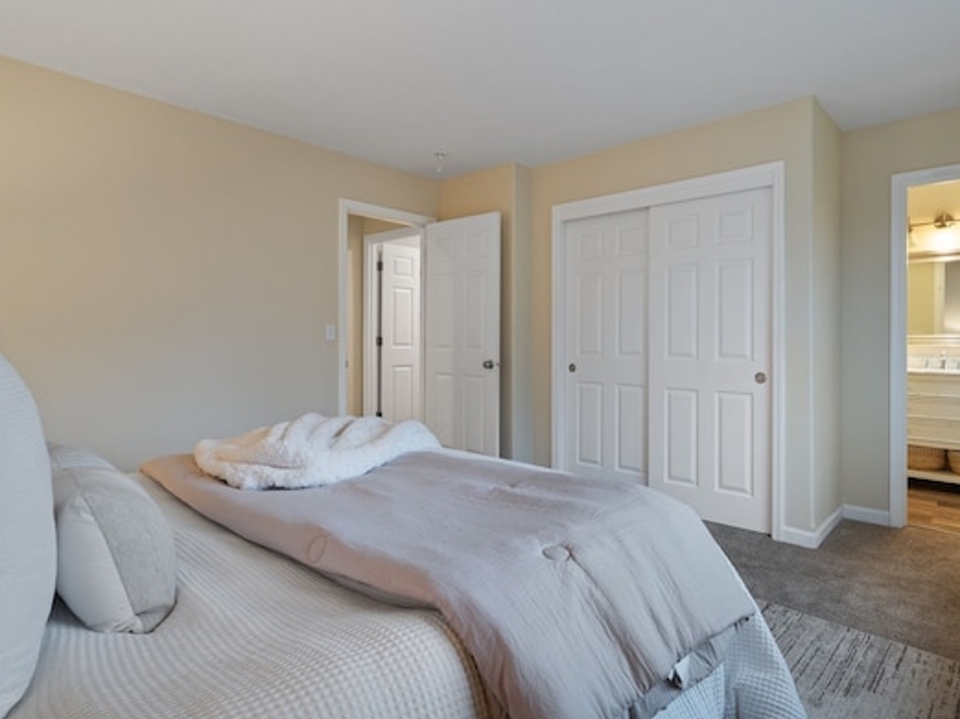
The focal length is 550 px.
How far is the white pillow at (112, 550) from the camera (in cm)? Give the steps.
Endpoints: (94, 454), (104, 632)
True size ≈ 32.1 cm
Size in the image = √((104 − 94)² + (632 − 454)²) = 178 px
Distance from the camera = focal length × true size / size in the image = 550 × 32.1 / 178 = 99.2 cm
